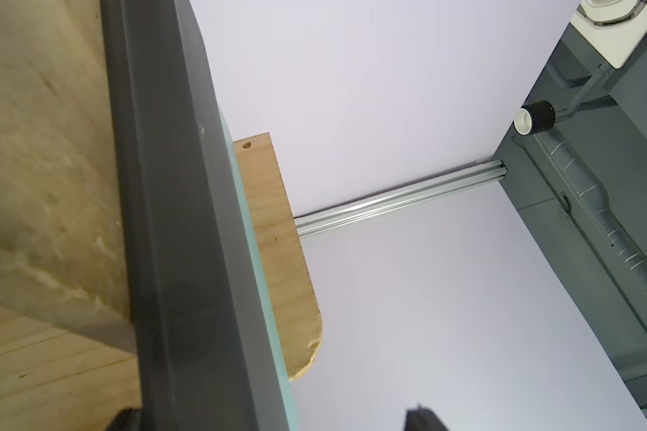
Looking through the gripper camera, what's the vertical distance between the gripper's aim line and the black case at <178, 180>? Up 0.040 m
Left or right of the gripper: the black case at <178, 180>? Left
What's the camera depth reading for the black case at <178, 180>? About 0.115 m
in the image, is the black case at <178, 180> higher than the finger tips Yes
